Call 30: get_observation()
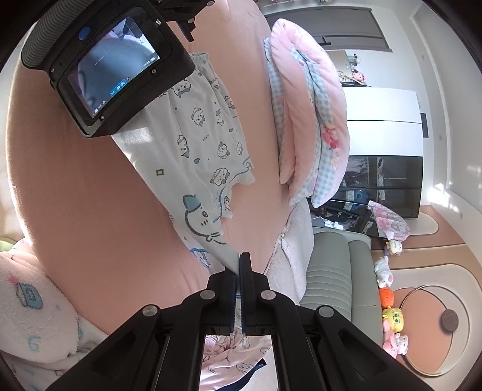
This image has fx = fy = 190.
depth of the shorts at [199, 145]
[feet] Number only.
1.0
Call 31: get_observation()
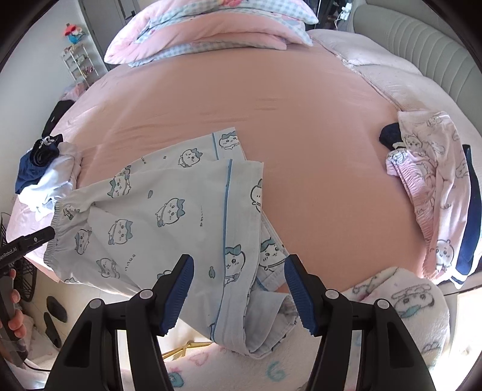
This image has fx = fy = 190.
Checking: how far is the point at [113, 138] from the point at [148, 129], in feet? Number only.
0.4
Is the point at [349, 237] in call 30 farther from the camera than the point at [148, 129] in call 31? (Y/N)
Y
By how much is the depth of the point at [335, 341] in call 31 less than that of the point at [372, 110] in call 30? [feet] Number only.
4.5
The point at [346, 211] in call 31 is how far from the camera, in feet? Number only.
0.7
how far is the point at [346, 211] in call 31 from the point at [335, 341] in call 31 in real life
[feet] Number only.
0.6
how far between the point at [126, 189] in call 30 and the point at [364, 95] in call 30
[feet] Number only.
7.4
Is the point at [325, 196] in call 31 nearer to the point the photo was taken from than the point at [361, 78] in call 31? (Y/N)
Y
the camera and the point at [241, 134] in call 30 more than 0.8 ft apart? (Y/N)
Y
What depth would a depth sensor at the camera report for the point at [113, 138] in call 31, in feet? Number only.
1.2
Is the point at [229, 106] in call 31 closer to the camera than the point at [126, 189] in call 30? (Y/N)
N
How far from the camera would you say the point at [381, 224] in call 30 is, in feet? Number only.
4.8
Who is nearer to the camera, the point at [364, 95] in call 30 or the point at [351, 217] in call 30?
point at [364, 95] in call 30
